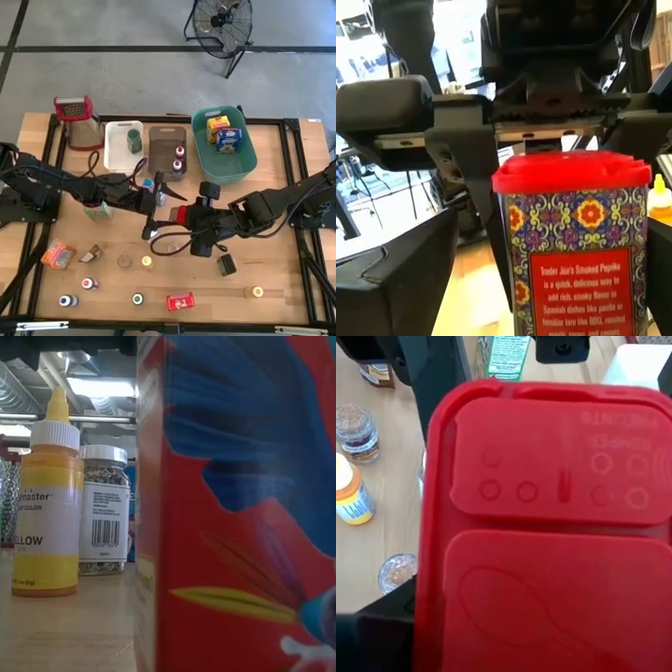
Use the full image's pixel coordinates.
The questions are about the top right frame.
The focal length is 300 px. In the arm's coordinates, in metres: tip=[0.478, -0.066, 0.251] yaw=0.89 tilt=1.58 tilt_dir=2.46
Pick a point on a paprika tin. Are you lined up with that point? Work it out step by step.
Paprika tin: pixel (574, 252)
Going straight down, the gripper lands at: (539, 223)
Offset right in the image: about 0.008 m
Offset up in the image: about -0.024 m
Image right, in the arm's axes = (cos(yaw), sin(yaw)) = (cos(0.89), sin(0.89)) = (0.629, 0.777)
Image up, in the arm's axes = (-sin(yaw), cos(yaw)) = (-0.777, 0.629)
Move = offset right * image right + offset up * image up = 0.008 * (0.629, 0.777) + (-0.024) * (-0.777, 0.629) = (0.024, -0.009) m
Goal = tip + move = (0.478, -0.066) + (0.024, -0.009) = (0.502, -0.075) m
Length of the move = sqrt(0.024^2 + (-0.009)^2) = 0.026 m
Lined up (within 0.02 m)? 0.026 >= 0.02, so no
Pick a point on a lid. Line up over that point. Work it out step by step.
Lid: pixel (572, 170)
Going straight down, the gripper lands at: (539, 223)
Offset right in the image: about 0.013 m
Offset up in the image: about -0.018 m (measured in the arm's xy plane; from this camera angle, the point appears above the landing spot)
Image right, in the arm's axes = (cos(yaw), sin(yaw)) = (cos(0.89), sin(0.89)) = (0.629, 0.777)
Image up, in the arm's axes = (-sin(yaw), cos(yaw)) = (-0.777, 0.629)
Move = offset right * image right + offset up * image up = 0.013 * (0.629, 0.777) + (-0.018) * (-0.777, 0.629) = (0.022, -0.001) m
Goal = tip + move = (0.478, -0.066) + (0.022, -0.001) = (0.500, -0.067) m
Length of the move = sqrt(0.022^2 + (-0.001)^2) = 0.022 m
Lined up to begin with (within 0.02 m)? 0.022 >= 0.02, so no
